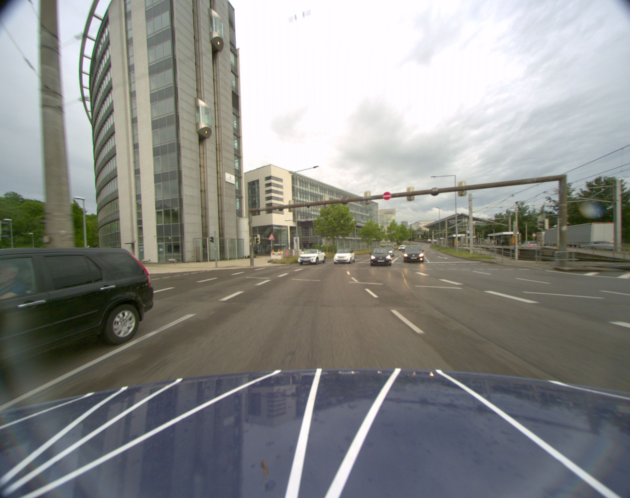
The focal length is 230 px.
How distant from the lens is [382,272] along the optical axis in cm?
1435

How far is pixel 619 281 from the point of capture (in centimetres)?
883

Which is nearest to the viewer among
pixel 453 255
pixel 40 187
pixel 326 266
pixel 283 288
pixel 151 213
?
pixel 40 187

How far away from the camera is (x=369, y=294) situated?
815 centimetres

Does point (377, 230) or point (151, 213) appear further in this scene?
point (377, 230)

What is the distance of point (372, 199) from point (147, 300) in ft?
50.9

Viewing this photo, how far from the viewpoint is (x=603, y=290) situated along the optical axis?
741 centimetres

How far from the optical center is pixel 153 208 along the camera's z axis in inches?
1231

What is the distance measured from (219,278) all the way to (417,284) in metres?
11.0

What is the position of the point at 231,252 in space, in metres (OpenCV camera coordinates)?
(-12.68, 0.58, 35.88)

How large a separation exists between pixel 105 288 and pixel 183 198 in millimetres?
30666

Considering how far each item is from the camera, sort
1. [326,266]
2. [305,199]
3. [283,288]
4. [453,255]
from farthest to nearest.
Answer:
[305,199]
[453,255]
[326,266]
[283,288]

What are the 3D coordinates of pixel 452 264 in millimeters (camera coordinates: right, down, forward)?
(10683, 1214, 17814)

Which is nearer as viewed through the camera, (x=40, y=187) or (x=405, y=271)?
(x=40, y=187)

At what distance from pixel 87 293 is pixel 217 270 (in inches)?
633

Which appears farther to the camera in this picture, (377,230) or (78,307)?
(377,230)

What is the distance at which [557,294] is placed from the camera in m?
7.06

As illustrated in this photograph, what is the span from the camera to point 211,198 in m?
32.7

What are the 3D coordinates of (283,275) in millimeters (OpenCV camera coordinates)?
(-1935, 1674, 14460)

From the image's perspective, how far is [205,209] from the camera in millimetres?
32659

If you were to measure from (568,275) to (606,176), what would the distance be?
172 ft

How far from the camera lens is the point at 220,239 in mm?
35709

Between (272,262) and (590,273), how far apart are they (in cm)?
2409
